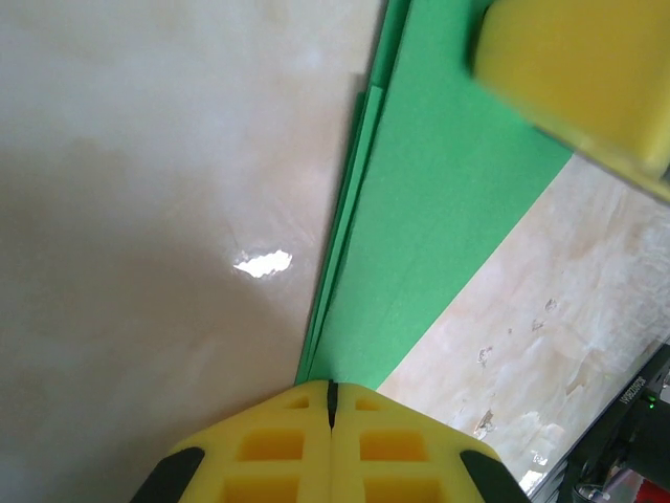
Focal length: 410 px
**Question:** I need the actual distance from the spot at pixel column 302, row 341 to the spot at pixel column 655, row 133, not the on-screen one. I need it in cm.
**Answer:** ~7.2 cm

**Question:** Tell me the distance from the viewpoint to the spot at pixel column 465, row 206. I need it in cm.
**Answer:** ~10.6 cm

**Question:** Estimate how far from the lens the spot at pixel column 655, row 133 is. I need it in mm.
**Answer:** ~66 mm

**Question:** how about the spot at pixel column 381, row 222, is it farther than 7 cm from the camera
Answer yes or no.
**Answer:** yes

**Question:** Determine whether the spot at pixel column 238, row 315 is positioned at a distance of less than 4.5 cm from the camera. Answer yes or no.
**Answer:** no

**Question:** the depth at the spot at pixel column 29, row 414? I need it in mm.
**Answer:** ~57 mm

